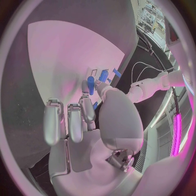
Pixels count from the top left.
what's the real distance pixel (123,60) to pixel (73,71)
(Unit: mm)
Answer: 339 mm.
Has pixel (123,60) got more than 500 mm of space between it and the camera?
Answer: Nope.
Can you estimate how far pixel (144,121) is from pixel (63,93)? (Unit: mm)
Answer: 1329 mm.
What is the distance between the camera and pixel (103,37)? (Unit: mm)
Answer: 97 mm.
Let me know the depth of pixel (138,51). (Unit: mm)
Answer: 461 mm.
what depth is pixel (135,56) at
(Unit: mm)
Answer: 497 mm.
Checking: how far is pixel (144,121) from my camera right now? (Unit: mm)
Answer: 822 mm.
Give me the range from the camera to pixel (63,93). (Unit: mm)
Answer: 110 mm.
